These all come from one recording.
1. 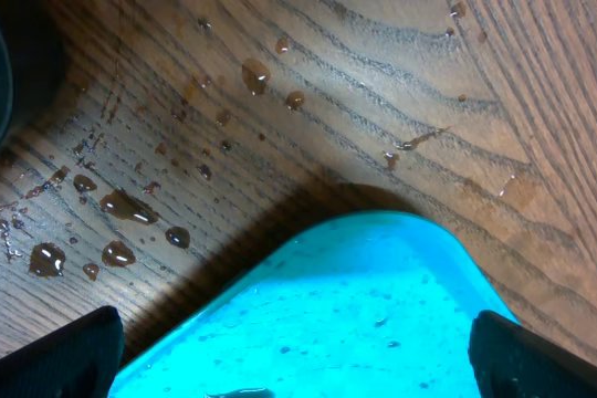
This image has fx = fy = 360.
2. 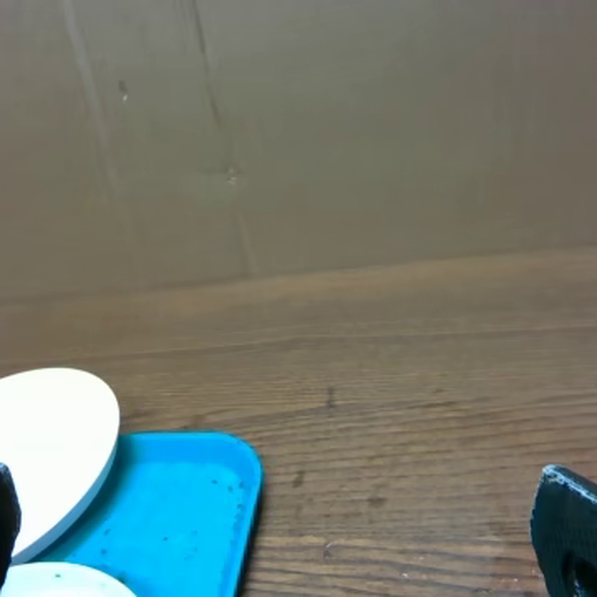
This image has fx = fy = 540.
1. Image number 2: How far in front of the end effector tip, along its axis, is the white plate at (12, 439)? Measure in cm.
25.5 centimeters
